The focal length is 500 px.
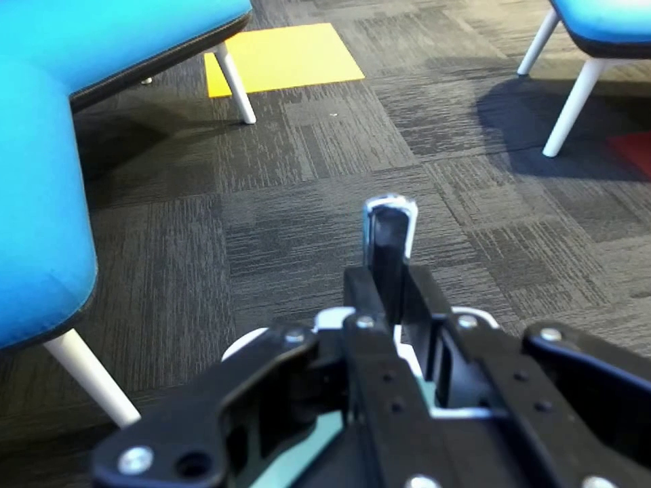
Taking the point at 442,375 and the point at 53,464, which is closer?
the point at 442,375

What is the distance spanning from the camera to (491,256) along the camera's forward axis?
1.30 meters

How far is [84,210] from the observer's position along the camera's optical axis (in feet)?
2.61

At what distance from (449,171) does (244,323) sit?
0.81 meters

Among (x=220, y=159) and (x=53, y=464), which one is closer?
(x=53, y=464)

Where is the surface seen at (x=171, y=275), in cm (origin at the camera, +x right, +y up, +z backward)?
(-39.7, -8.2, -126.2)

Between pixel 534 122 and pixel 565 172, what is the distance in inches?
11.61

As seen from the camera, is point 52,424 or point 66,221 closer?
point 66,221

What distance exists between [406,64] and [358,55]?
221mm

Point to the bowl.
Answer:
(302, 450)

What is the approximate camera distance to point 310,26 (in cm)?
242.4

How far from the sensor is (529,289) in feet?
4.00

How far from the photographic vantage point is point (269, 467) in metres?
0.12

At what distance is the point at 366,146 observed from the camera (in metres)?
1.67

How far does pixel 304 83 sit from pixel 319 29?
21.90 inches

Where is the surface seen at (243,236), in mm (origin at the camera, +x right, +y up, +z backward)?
(-227, 22, -1366)

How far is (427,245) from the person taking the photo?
52.53 inches

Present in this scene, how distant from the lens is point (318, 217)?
141.9cm
